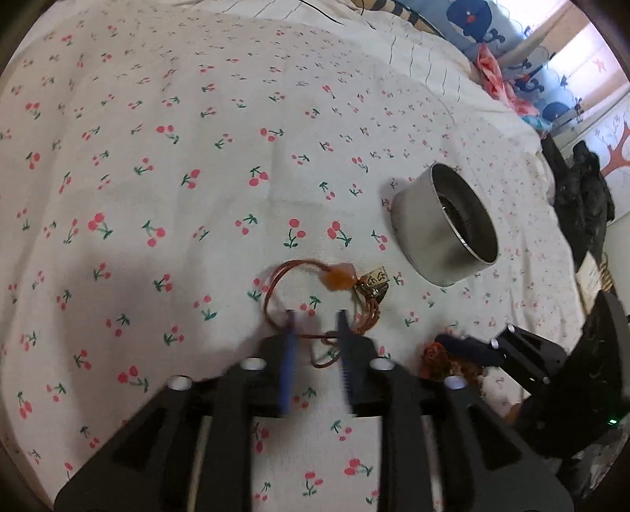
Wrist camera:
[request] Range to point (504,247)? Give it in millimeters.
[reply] approx. 253 millimeters
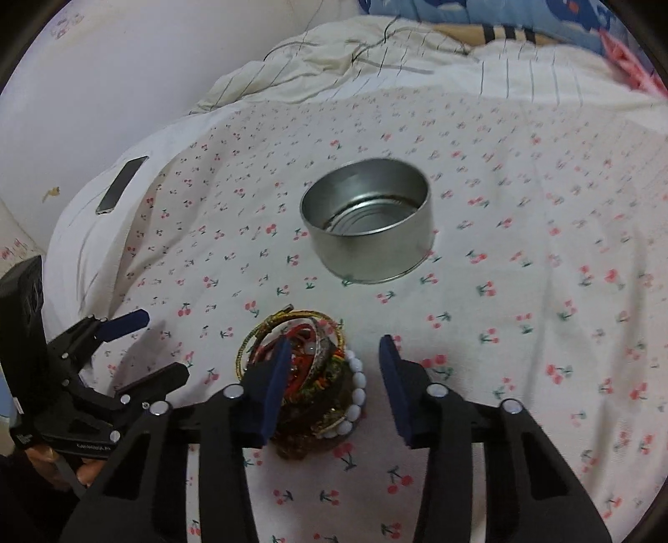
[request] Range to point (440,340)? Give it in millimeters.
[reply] approx. 143 millimeters
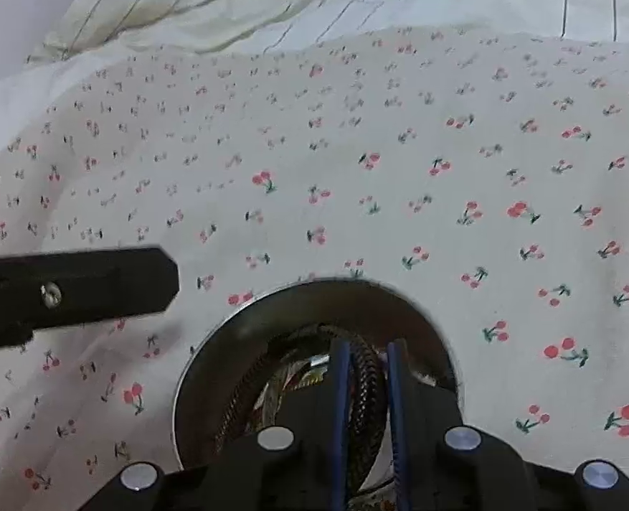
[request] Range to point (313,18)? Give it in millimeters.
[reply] approx. 548 millimeters
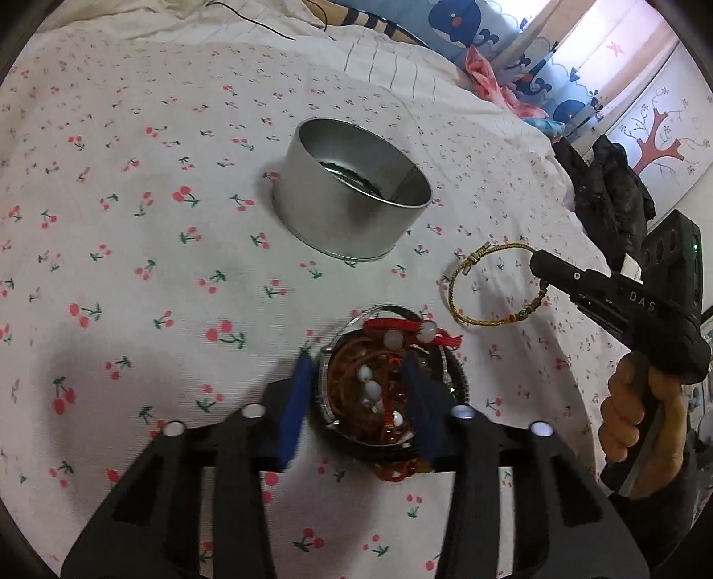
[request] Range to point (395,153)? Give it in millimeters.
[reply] approx. 196 millimeters
